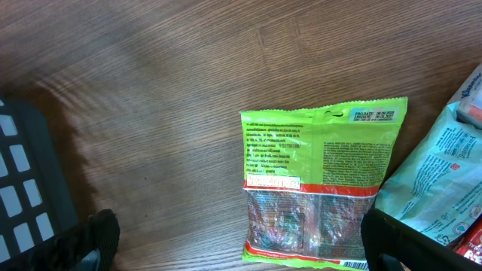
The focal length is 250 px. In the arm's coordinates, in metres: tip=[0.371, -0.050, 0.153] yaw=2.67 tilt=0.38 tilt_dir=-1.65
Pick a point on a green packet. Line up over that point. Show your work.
Green packet: pixel (318, 149)
Spot straight below the gripper: (262, 158)
Error right in the image ≈ 0.050 m
Error up in the image ≈ 0.010 m
Image right, in the arm's axes = (cos(yaw), sin(yaw)) = (cos(2.67), sin(2.67)) = (-0.891, 0.454)
Image up, in the arm's axes = (-sin(yaw), cos(yaw)) = (-0.454, -0.891)
Move = error right · image right + error up · image up = 0.050 · (-0.891, 0.454) + 0.010 · (-0.454, -0.891) = (-0.049, 0.014) m
New position = tip + move = (0.371, -0.050) + (-0.049, 0.014) = (0.322, -0.036) m
Distance to move = √((-0.049)² + 0.014²) = 0.051 m
Already lined up (within 0.02 m)? 0.051 ≥ 0.02, so no
